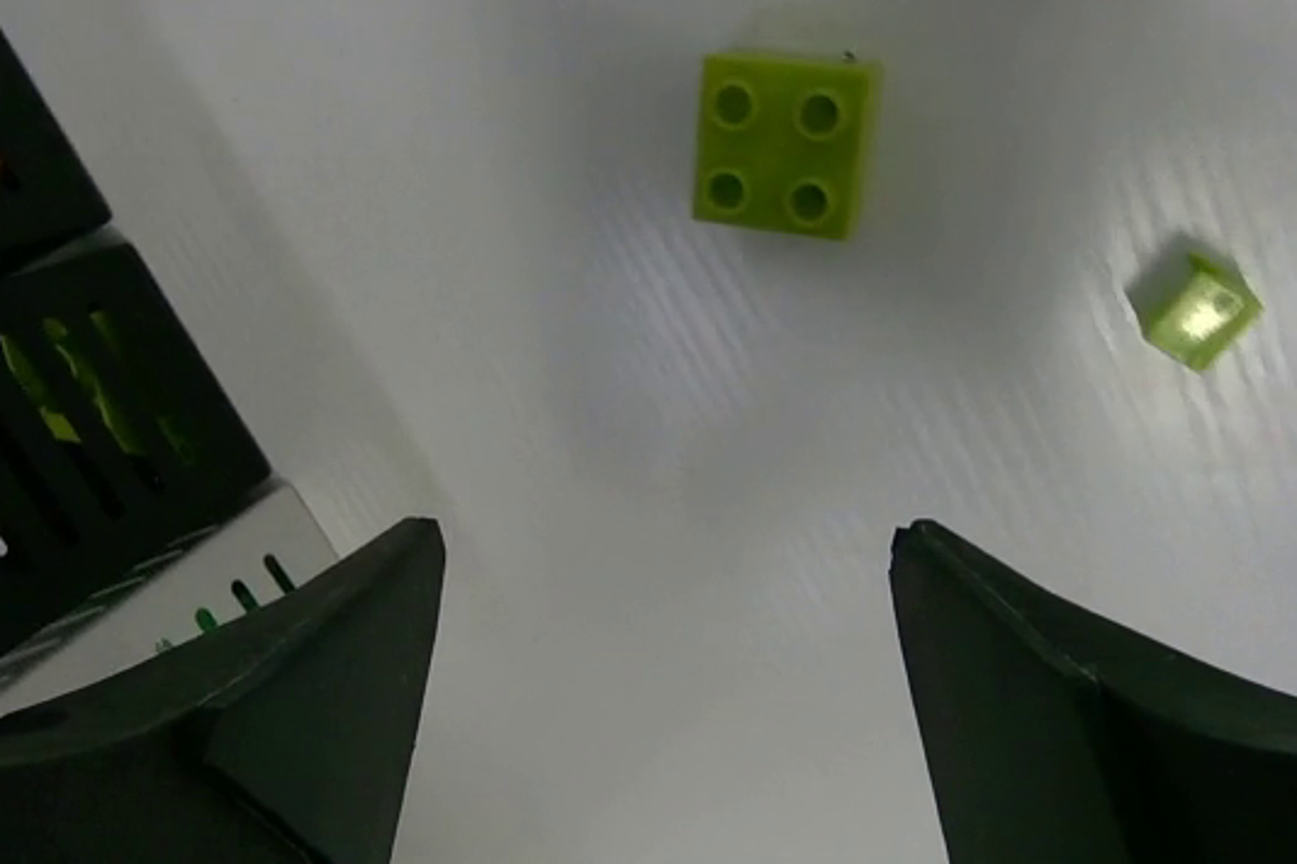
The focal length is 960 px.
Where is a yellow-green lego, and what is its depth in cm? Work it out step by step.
Pixel: (787, 122)
Endpoints: (769, 230), (794, 56)
Apparent size = √((794 - 769)² + (230 - 56)²) = 176 px
Real size ≈ 3.2 cm
Distance from the camera = focal length · real size / apparent size = 960 · 3.2 / 176 = 17.5 cm
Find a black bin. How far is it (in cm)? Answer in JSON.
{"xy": [66, 439], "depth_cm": 22.8}
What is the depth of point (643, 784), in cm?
28.3
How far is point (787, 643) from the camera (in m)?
0.247
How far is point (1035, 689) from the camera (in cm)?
9.2
